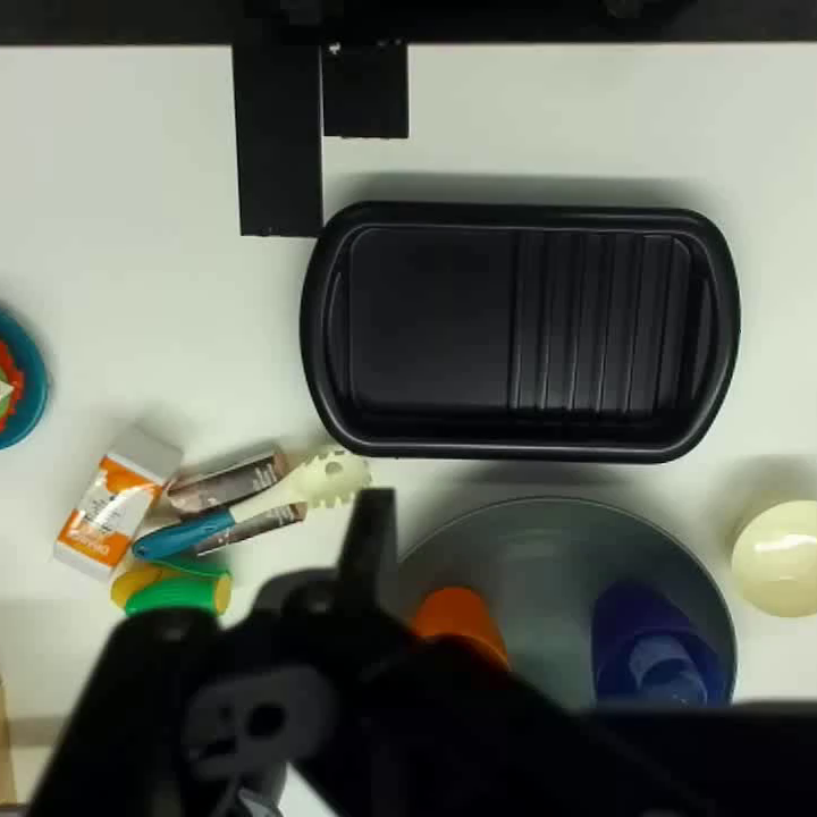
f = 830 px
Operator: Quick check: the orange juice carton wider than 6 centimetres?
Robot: No.
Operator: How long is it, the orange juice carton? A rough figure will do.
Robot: 9 centimetres.
